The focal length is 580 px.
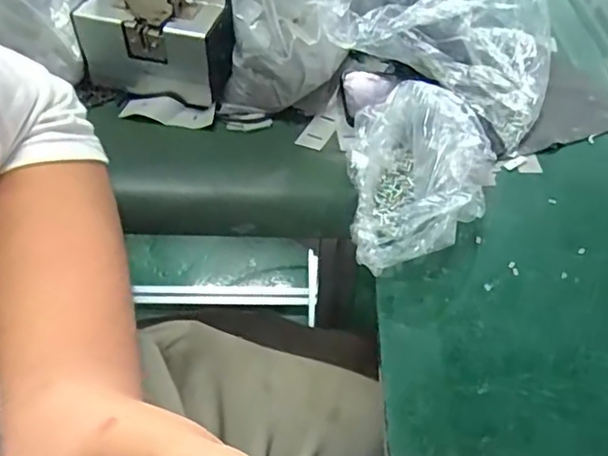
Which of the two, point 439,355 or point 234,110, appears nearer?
point 439,355

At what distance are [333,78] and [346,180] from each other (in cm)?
11.0

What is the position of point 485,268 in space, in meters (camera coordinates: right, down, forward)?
(0.141, 0.032, 0.444)

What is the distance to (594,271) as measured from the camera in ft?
1.44

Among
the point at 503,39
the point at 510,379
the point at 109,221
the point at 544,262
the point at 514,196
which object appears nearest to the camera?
the point at 109,221

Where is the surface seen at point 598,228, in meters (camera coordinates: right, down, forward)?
(0.244, 0.000, 0.467)

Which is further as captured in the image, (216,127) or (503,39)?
(503,39)

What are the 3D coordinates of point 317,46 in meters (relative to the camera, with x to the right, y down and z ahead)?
(0.012, -0.162, 0.512)

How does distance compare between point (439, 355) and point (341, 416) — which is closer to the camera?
point (439, 355)

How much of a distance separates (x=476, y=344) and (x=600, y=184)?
21.8cm

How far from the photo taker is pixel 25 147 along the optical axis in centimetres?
33.0

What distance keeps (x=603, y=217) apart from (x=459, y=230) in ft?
0.42

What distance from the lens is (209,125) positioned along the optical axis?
53.5 centimetres

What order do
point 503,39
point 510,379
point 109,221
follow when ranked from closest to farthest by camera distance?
point 109,221 < point 510,379 < point 503,39

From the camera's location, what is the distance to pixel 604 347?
393 mm

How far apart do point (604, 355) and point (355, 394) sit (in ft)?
0.76

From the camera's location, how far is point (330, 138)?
52.1cm

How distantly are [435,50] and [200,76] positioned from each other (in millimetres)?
227

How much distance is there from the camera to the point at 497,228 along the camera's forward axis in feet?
1.55

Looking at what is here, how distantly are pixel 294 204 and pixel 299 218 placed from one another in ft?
0.05

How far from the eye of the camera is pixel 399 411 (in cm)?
36.4

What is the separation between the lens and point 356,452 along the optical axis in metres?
0.53

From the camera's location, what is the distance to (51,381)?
24.0cm
